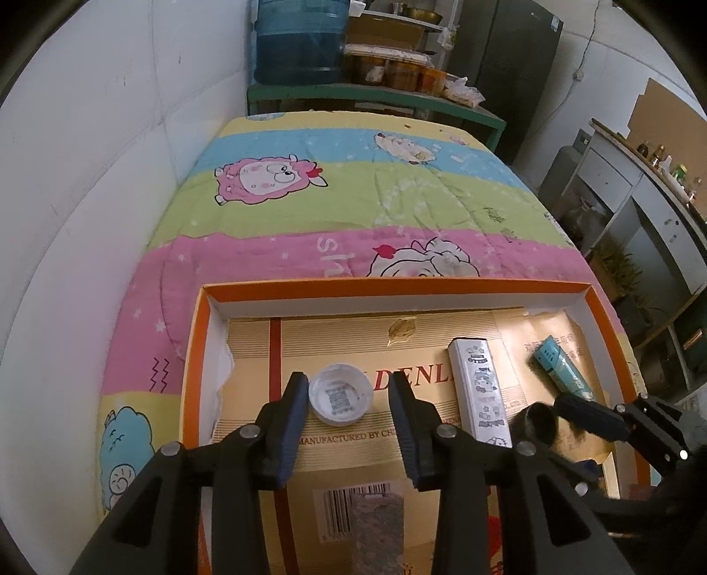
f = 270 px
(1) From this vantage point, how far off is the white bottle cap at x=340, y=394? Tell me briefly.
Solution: The white bottle cap at x=340, y=394 lies at roughly 5.0 inches from the camera.
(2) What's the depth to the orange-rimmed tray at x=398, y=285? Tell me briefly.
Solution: The orange-rimmed tray at x=398, y=285 has a depth from the camera of 5.8 inches.
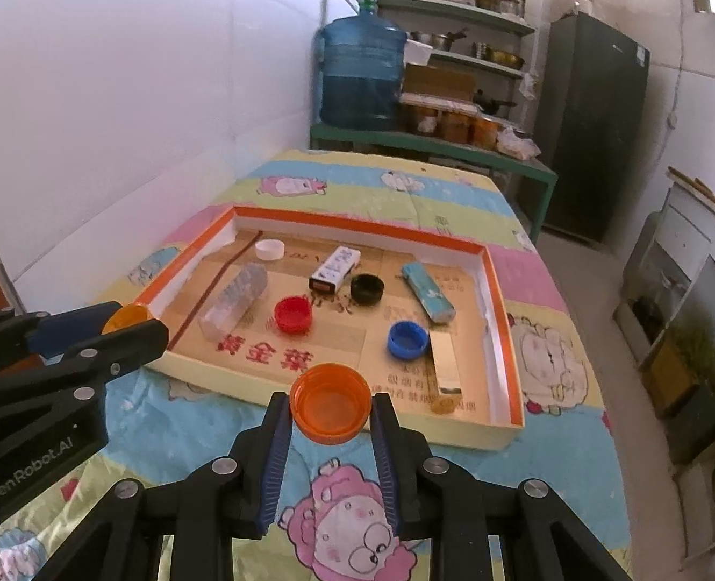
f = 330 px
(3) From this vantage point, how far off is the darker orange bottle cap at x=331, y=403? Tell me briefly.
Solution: The darker orange bottle cap at x=331, y=403 lies at roughly 4.7 inches from the camera.
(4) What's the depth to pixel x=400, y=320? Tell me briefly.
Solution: Pixel x=400, y=320 has a depth from the camera of 11.0 inches.
